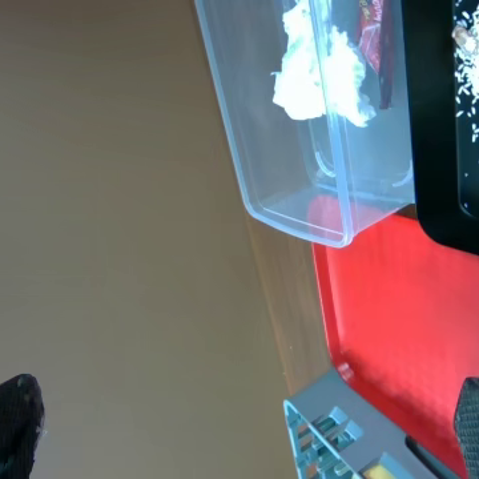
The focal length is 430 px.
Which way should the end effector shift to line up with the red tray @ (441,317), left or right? right
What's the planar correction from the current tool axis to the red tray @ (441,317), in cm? right by 19.0, down by 18.0
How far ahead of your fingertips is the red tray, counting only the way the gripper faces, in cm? 28.8
